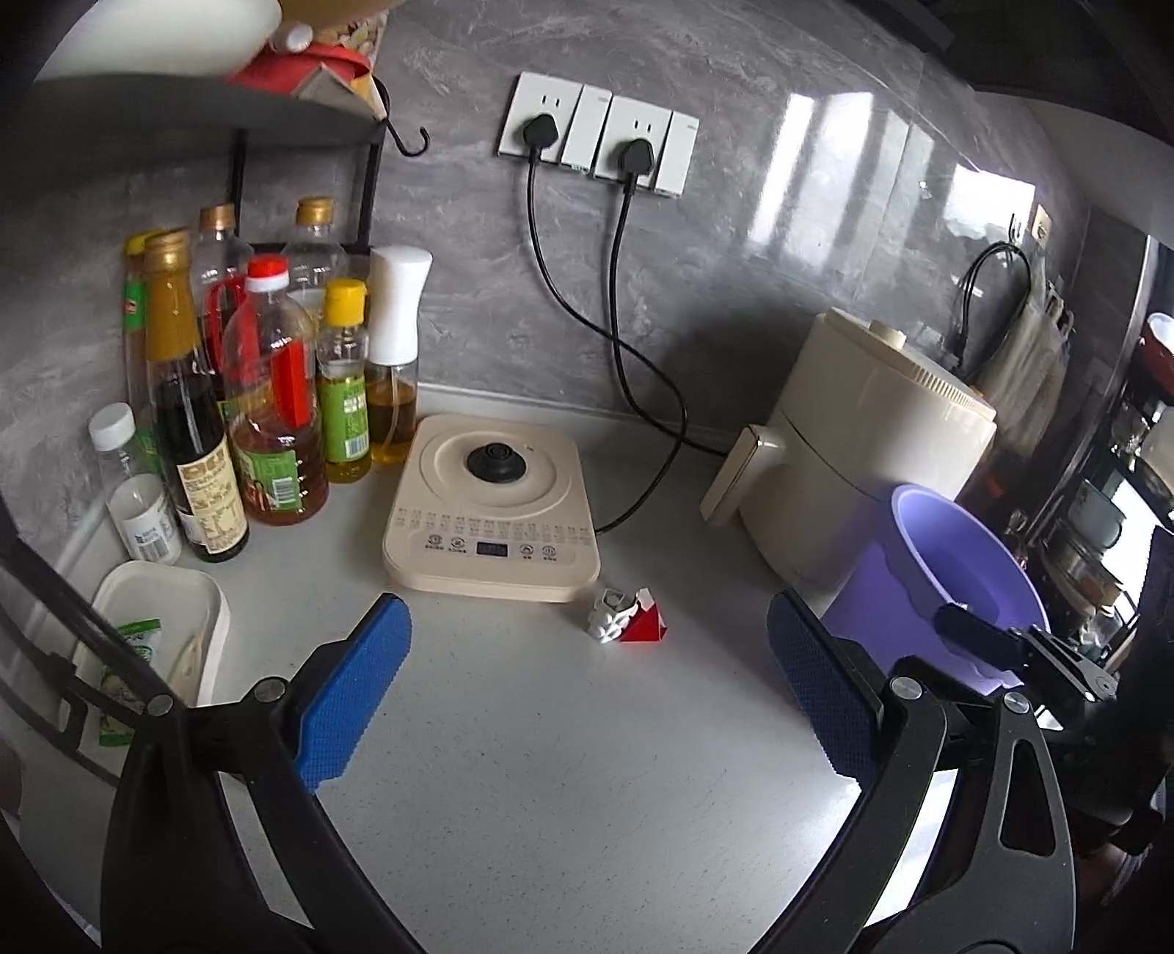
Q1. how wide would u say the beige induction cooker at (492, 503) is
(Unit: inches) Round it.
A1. approximately 7in

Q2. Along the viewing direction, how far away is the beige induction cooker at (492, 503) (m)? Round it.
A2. approximately 0.38m

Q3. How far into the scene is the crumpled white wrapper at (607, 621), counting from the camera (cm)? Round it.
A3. approximately 31cm

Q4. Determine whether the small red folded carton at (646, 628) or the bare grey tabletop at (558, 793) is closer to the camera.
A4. the bare grey tabletop

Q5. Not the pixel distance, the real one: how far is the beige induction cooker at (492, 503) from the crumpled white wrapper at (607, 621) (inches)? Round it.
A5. approximately 6in

